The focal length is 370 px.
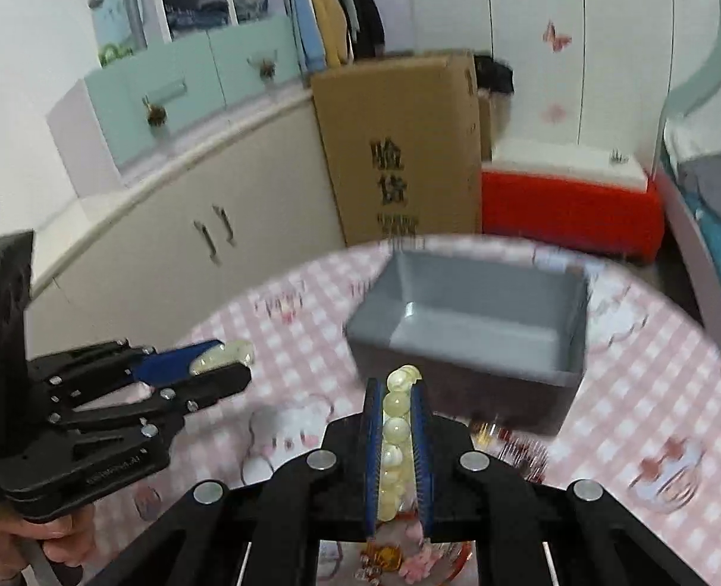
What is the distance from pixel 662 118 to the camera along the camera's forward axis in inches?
40.02

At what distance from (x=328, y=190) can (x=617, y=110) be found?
1.261 m

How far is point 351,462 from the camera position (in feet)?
0.257

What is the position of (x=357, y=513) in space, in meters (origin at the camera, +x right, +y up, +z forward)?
(-0.001, -0.042, 0.062)

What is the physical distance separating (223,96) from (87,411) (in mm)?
979

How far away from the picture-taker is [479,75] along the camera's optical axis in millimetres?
1101

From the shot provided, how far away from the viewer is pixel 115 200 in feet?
2.138

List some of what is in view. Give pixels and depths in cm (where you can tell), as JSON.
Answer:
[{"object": "pendant", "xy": [222, 355], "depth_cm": 19.8}, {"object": "pale yellow bead bracelet", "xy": [398, 435]}, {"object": "grey open box", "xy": [472, 328], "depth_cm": 28.6}]

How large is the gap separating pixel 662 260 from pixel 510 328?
1535mm

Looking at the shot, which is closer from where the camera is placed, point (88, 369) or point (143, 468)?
point (143, 468)

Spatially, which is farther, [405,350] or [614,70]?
[614,70]

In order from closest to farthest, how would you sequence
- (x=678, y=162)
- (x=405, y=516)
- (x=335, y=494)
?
(x=335, y=494) → (x=405, y=516) → (x=678, y=162)

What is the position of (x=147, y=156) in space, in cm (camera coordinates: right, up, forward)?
(-51.2, 32.2, 72.2)

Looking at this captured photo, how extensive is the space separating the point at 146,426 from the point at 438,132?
3.250ft

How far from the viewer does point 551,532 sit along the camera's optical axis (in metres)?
0.055

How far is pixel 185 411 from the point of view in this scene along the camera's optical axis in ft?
0.500

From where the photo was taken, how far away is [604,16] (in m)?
0.891

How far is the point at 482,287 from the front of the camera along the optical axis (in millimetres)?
265
